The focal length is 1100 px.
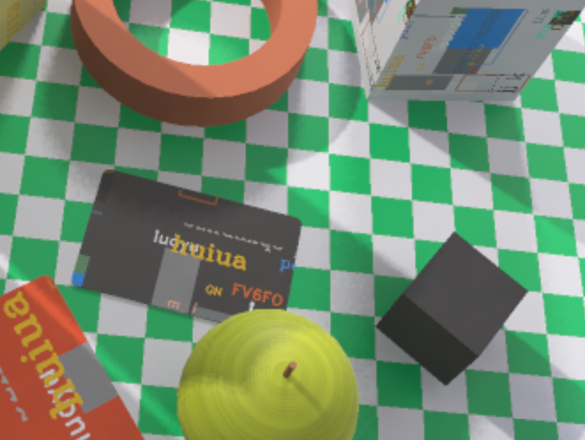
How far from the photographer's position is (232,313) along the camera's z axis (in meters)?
0.438

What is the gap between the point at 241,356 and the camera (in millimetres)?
372

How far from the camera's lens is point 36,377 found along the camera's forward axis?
1.341 feet

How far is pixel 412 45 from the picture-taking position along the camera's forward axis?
0.461m

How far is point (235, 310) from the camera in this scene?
1.440ft

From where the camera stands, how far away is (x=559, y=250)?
486 millimetres

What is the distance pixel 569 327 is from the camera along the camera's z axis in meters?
0.471

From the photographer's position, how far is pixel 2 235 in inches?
16.96
